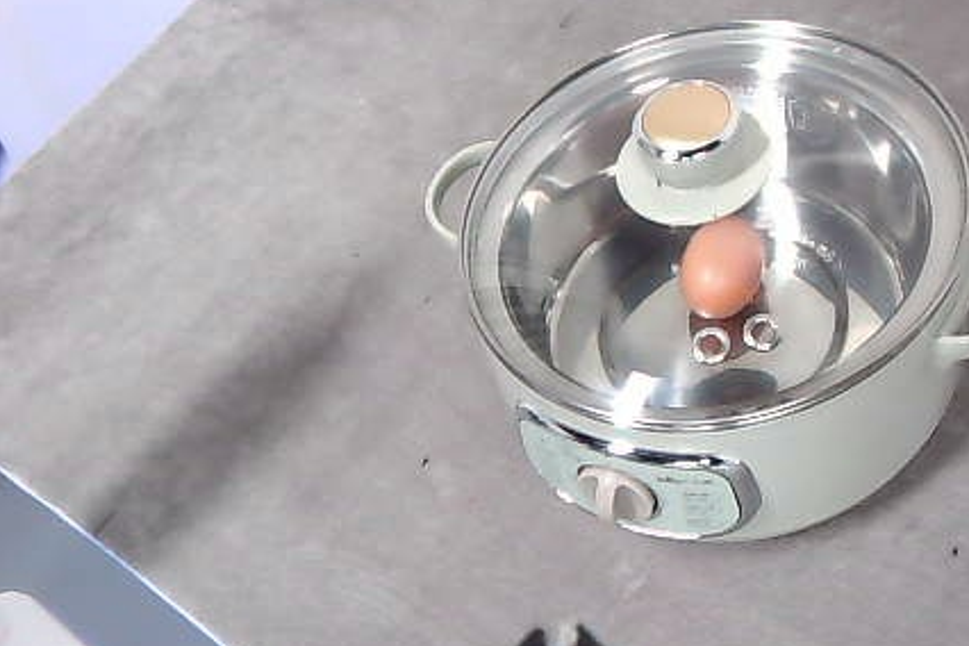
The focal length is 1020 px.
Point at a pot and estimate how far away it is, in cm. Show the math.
Position in the image: (792, 449)
Opposite edges: (517, 423), (960, 123)
Size in the image = sqrt((960 - 517)^2 + (423 - 123)^2) = 535 px
Real size ≈ 24.5 cm
Depth = focal length * real size / size in the image = 1020 * 24.5 / 535 = 46.7 cm
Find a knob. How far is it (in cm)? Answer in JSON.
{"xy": [690, 135], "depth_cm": 43.1}
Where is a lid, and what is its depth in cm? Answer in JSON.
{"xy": [838, 167], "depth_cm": 52.4}
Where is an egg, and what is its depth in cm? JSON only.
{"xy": [722, 269], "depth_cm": 52.3}
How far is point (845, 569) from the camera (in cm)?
52.7
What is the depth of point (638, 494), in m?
0.467
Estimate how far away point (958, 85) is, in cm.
66.2
